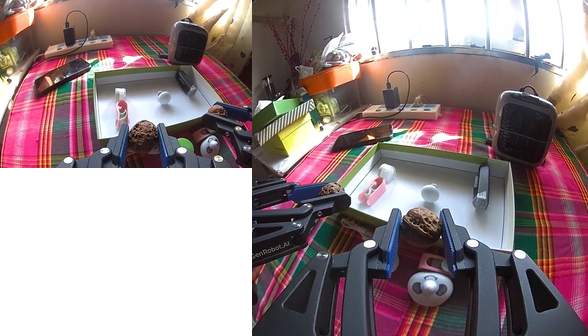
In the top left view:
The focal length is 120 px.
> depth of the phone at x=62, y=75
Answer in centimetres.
It's roughly 25.6 centimetres from the lens.
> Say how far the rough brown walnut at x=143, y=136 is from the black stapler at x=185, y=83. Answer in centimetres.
~19.7 centimetres
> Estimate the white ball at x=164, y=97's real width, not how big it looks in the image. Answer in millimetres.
About 26 millimetres across.
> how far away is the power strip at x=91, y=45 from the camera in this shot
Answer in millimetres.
Around 366 millimetres.
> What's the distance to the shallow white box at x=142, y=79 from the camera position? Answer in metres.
Approximately 0.283 metres.
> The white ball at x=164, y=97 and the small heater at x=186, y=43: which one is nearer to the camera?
The white ball sits closer.
